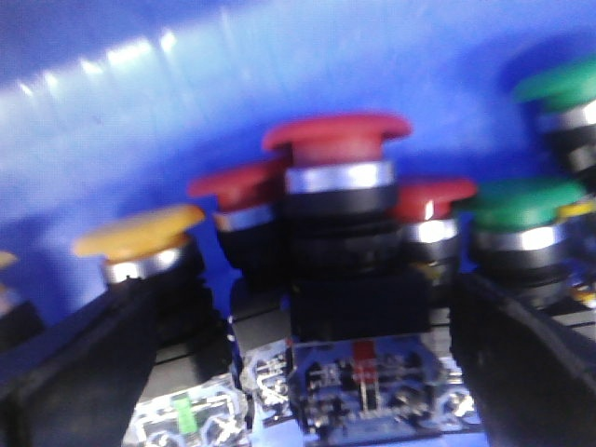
How distant is the red button at x=348, y=137 from the yellow button at x=133, y=237 in centimeters? Format: JSON
=> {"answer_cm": 6}
For a 3 centimeters opening, is the yellow button at x=133, y=237 narrow enough? Format: JSON
=> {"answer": true}
